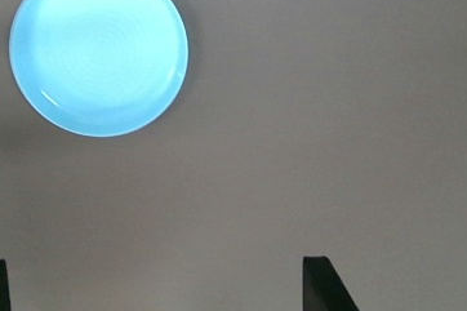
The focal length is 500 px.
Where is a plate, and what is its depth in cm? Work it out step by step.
Position in the image: (98, 48)
Opposite edges: (9, 49), (187, 49)
Apparent size = 187 - 9 = 178 px
True size ≈ 18.5 cm
Depth = focal length × true size / apparent size = 500 × 18.5 / 178 = 52.0 cm
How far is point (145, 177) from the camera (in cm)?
57.7
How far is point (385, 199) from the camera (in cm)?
61.4
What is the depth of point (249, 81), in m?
0.561
